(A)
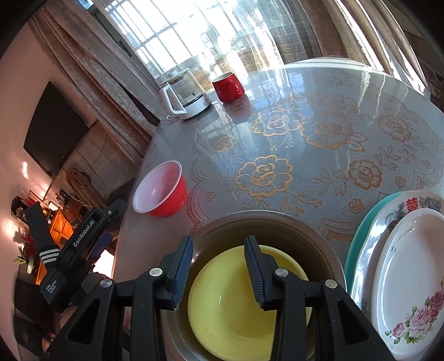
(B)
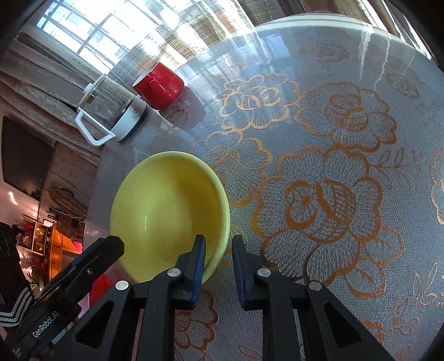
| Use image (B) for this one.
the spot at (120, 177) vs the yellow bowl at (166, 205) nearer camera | The yellow bowl at (166, 205). |
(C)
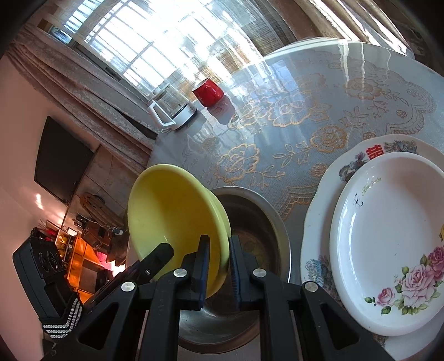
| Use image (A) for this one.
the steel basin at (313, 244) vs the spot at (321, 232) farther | The spot at (321, 232). |
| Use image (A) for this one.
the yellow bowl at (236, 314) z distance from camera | 6.0 inches. |
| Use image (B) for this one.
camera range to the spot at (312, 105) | 5.6 inches. |
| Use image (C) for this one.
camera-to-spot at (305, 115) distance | 9.7 inches. |
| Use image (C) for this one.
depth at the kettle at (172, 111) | 22.8 inches. |
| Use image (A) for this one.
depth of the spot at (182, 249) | 3.9 inches. |
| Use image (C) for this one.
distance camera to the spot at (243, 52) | 29.8 inches. |
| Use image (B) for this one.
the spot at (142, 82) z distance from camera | 10.0 inches. |
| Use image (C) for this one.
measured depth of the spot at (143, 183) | 5.8 inches. |
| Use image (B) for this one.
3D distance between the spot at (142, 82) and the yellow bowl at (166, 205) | 10.4 inches. |
